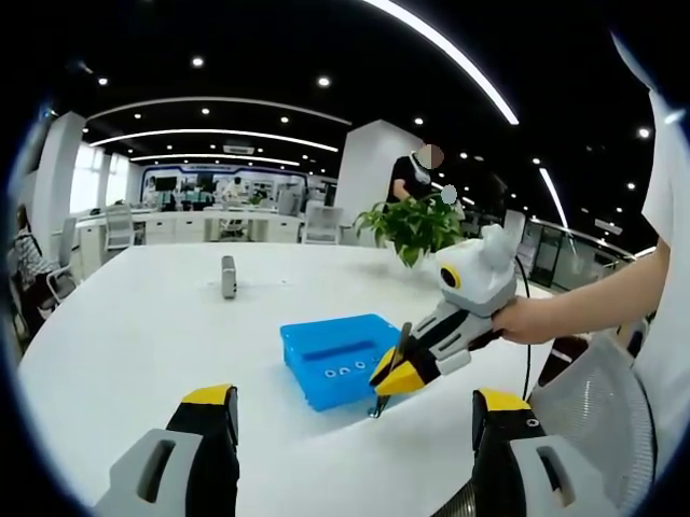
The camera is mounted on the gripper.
(1) Length of the straight line joining the spot at pixel column 488, row 298 and the spot at pixel column 279, row 236?
a: 269.5 cm
b: 58.5 cm
c: 125.6 cm
Solution: a
(2) What's the camera depth reading for the spot at pixel column 456, row 457?
a: 17.4 cm
b: 8.8 cm
Solution: a
(3) If I'm looking through this camera, how far away is the spot at pixel column 279, row 236?
a: 127.1 cm
b: 62.3 cm
c: 30.6 cm
d: 259.3 cm
Solution: d
